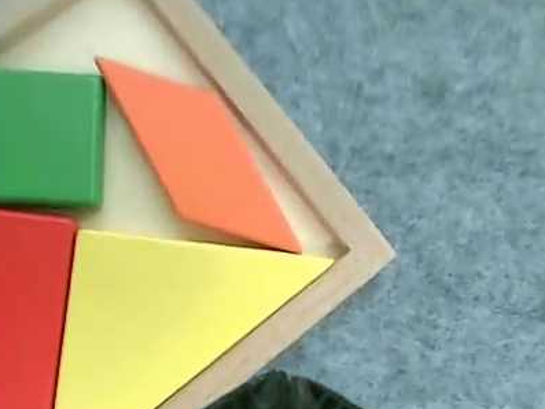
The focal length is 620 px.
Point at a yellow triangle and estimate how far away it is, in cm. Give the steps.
Location: (164, 330)
Opposite edges: (78, 237), (192, 378)
Size in pixels = sqrt((192 - 78)^2 + (378 - 237)^2) = 181 px
Physical size: about 4.7 cm
Distance = focal length * physical size / size in pixels = 620 * 4.7 / 181 = 16.1 cm
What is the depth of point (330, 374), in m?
0.178
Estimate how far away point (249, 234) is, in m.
0.168
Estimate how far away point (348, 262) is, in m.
0.171
